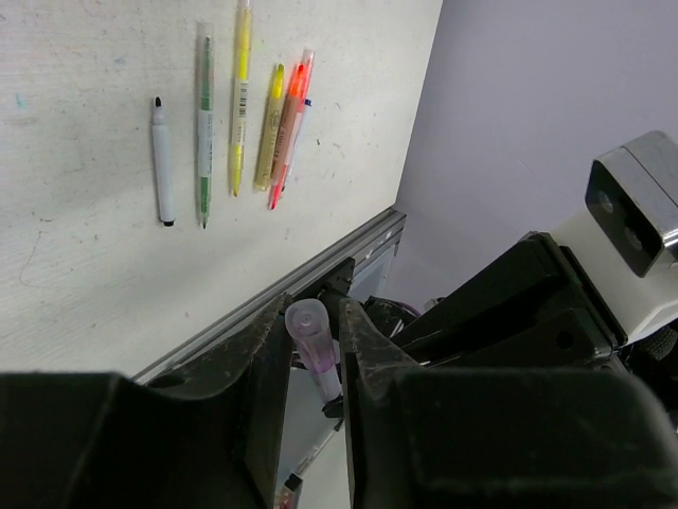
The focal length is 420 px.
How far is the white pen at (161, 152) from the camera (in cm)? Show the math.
True span ~ 8.8 cm
Endpoints: (158, 96), (167, 225)
Span in the image = sqrt((167 - 158)**2 + (225 - 96)**2) = 129 px
Distance = focal length * true span / span in the image = 420 * 8.8 / 129 = 28.7 cm
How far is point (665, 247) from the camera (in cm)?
13.8
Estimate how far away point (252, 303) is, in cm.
45.2
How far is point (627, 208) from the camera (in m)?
0.147
